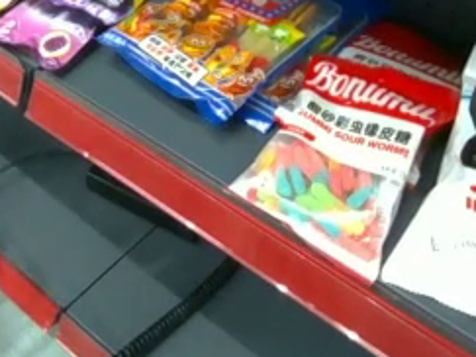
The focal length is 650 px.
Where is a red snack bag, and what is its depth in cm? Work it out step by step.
Location: (328, 171)
Endpoints: (286, 106), (404, 181)
Span in pixels = √((404 - 286)² + (181 - 106)²) = 140 px
Physical span ≈ 10.5 cm
Depth = focal length · physical span / span in pixels = 650 · 10.5 / 140 = 48.8 cm
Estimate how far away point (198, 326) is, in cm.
83.2
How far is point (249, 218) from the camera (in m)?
0.48
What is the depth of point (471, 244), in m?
0.43
